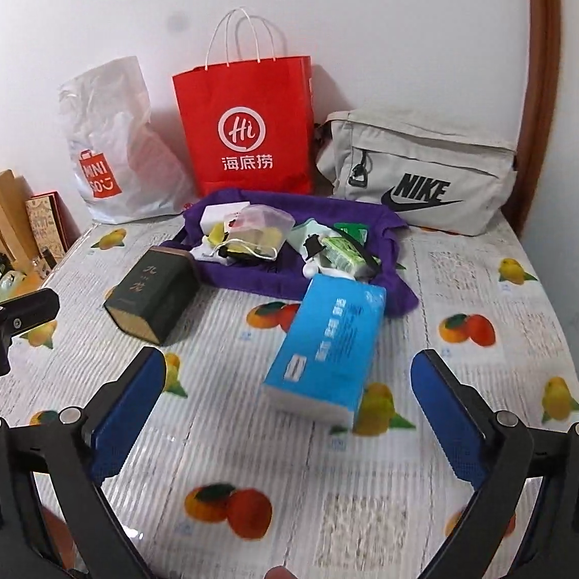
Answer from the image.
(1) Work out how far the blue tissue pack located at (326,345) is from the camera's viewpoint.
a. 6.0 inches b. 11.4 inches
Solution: b.
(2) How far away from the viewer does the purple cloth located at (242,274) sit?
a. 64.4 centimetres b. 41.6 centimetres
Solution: b.
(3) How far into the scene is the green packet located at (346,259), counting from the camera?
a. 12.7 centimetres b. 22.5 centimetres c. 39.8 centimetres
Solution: c.
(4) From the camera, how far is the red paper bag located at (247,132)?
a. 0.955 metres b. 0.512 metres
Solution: b.
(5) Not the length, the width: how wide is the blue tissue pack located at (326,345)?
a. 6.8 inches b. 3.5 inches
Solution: b.
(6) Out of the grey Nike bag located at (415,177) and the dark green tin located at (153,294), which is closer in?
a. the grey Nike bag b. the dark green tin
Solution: b.
